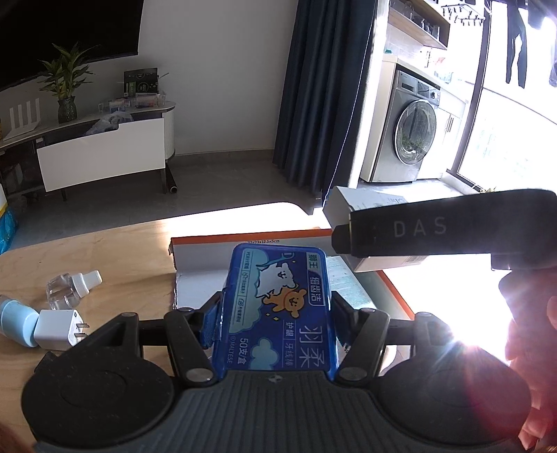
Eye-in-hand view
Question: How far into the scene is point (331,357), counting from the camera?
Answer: Its depth is about 10.5 centimetres.

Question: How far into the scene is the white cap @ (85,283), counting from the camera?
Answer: Its depth is about 22.6 centimetres.

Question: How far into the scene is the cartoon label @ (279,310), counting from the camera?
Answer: Its depth is about 12.2 centimetres.

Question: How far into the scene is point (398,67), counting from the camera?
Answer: Its depth is about 119.6 centimetres.

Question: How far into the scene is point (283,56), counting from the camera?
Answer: Its depth is about 128.9 centimetres.

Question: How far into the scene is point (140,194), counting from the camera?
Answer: Its depth is about 118.1 centimetres.

